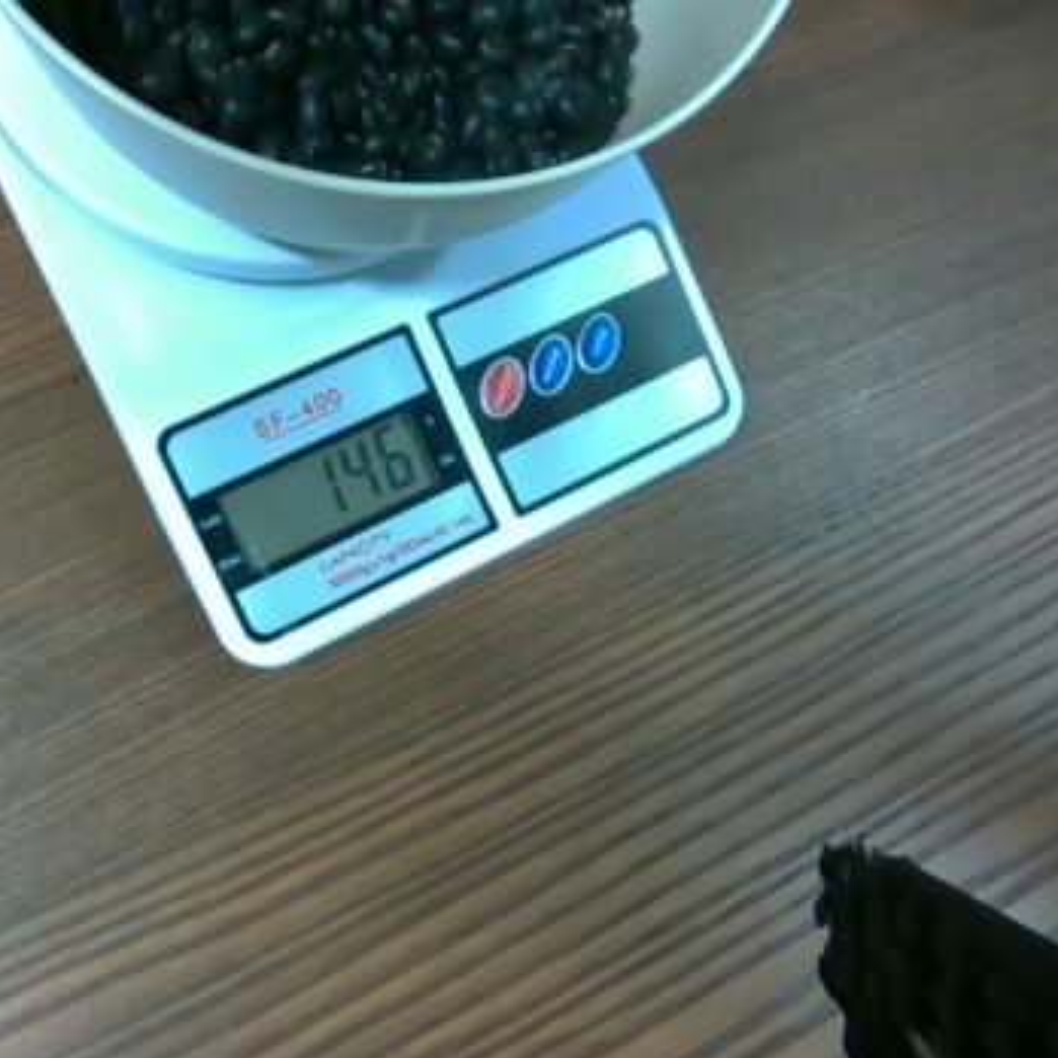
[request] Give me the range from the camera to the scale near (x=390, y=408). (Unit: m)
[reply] Roughly 0.242 m.
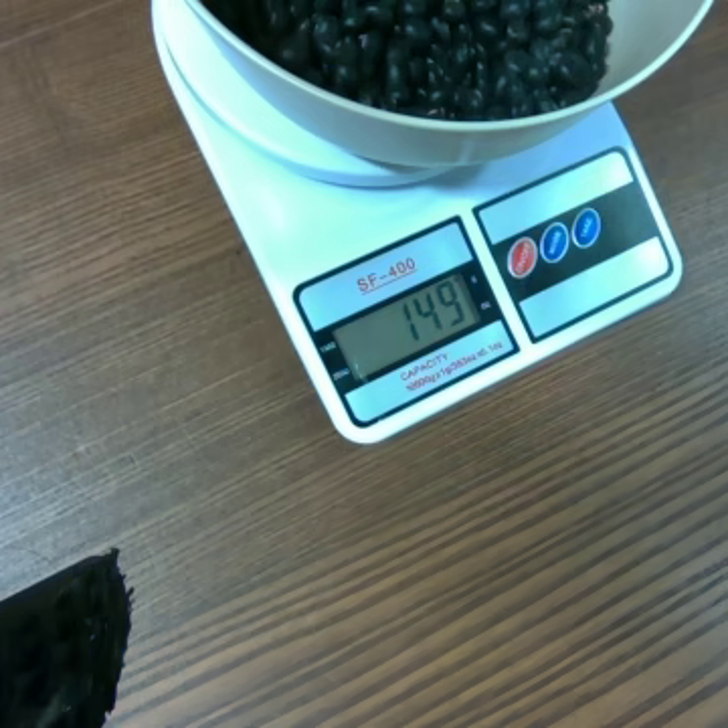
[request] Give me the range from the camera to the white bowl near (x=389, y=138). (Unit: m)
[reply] Roughly 0.174 m.
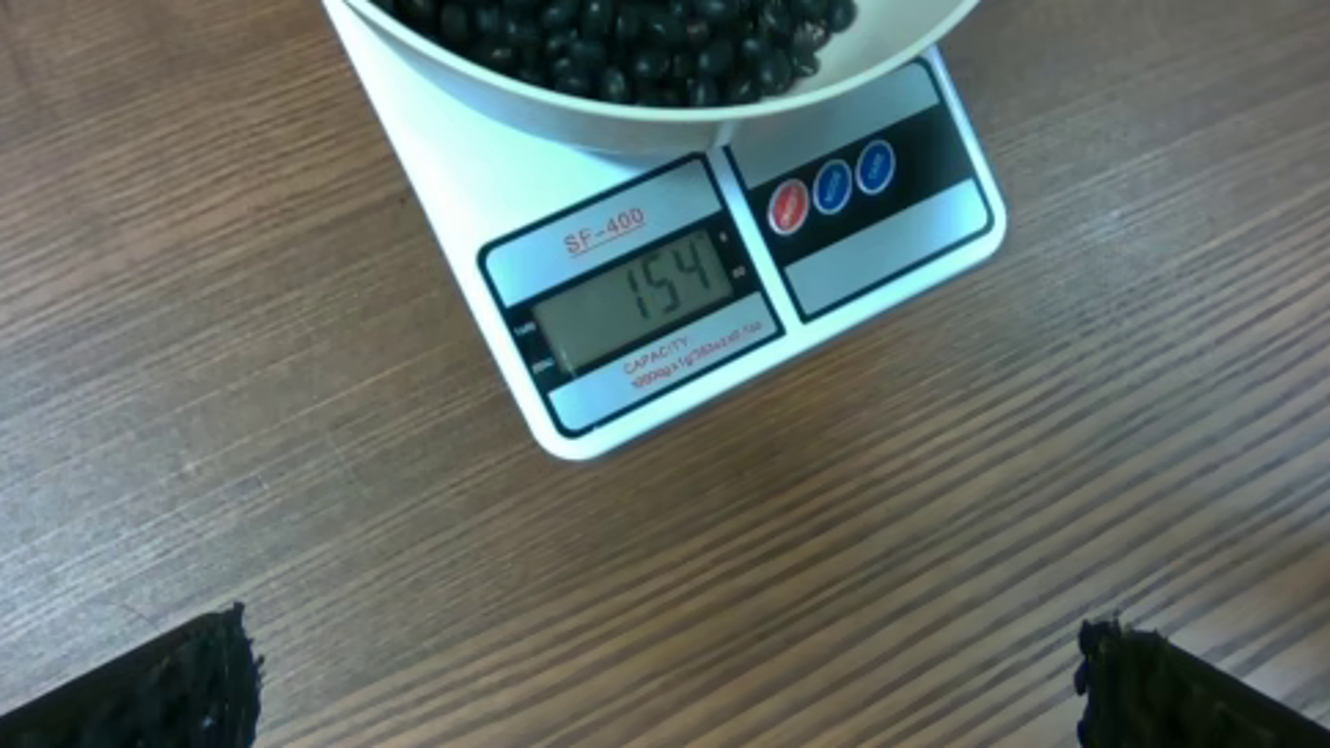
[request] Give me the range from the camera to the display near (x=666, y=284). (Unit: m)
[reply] Roughly 0.242 m.
